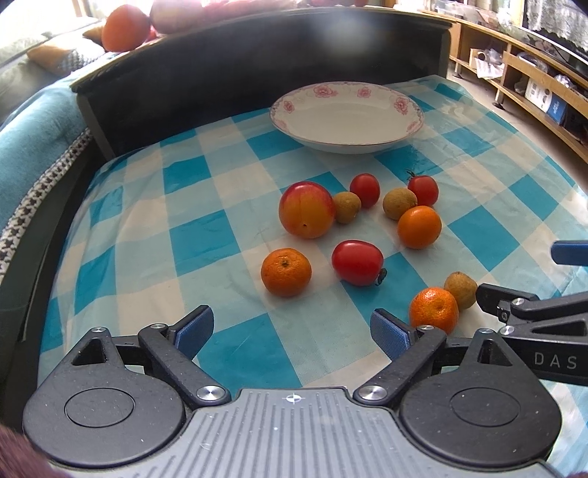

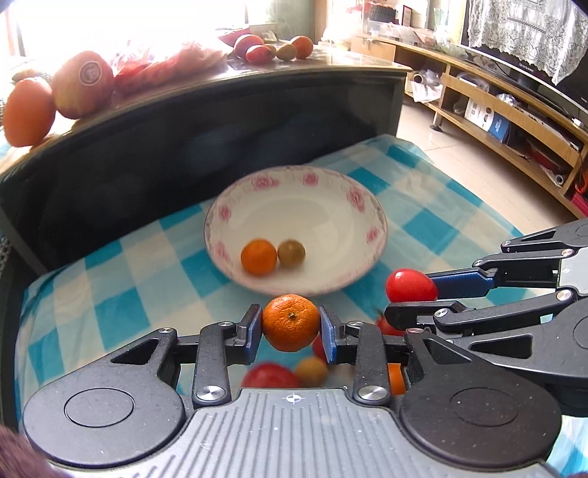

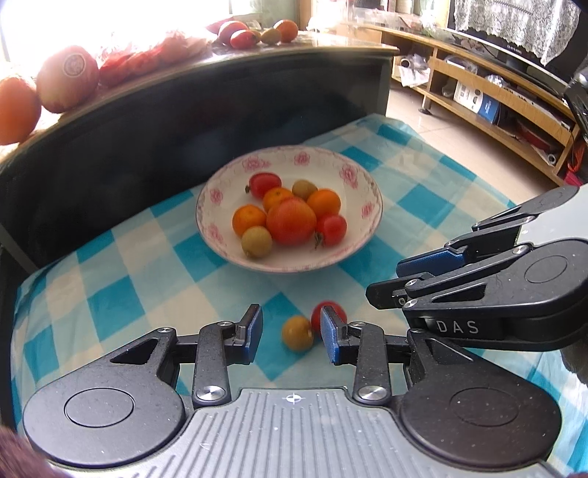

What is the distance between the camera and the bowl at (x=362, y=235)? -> 236 mm
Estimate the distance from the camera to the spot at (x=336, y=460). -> 41 mm
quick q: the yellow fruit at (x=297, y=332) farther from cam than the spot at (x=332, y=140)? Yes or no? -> No
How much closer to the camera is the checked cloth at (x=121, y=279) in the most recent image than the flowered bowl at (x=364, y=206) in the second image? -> 51 mm
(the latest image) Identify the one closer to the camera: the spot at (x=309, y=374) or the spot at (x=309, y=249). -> The spot at (x=309, y=374)
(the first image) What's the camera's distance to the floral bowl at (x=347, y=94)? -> 345 mm
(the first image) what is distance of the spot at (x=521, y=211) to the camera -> 208 mm
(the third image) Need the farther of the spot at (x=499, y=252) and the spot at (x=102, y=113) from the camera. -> The spot at (x=102, y=113)
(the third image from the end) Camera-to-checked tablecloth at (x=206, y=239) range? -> 229 mm
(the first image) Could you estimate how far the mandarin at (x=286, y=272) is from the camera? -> 177 mm
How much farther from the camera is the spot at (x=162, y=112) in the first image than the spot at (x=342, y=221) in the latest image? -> 105 mm
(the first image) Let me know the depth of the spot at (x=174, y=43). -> 272 mm
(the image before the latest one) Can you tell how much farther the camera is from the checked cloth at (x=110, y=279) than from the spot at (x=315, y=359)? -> 62 mm
